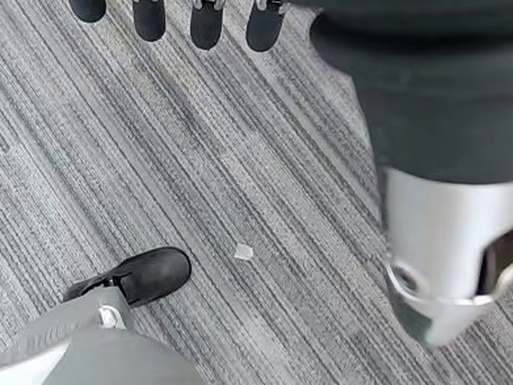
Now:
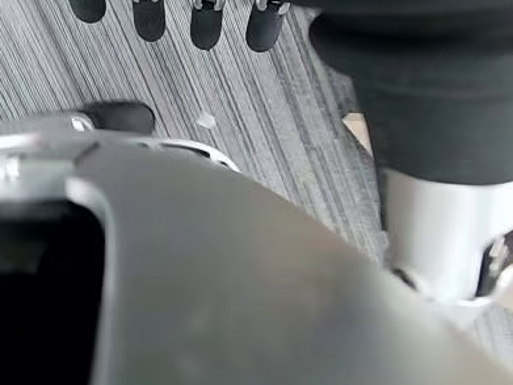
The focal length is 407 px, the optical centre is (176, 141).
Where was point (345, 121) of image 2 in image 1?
hidden
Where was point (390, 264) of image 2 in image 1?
on the gripper
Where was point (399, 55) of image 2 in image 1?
on the gripper
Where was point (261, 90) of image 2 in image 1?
[292, 208]
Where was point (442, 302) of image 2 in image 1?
on the gripper
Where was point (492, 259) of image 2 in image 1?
on the gripper
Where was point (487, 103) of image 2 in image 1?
on the gripper
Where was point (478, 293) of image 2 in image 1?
on the gripper
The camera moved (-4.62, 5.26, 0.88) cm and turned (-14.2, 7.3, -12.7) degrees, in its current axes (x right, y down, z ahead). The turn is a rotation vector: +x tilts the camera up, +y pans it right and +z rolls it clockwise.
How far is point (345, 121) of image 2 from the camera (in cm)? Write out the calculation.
In image 1: hidden, so can't triangulate
Depth by eye ≈ 65.3 cm
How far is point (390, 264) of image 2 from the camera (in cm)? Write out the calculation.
In image 1: it moves with the camera, so can't triangulate
Depth by eye ≈ 7.6 cm
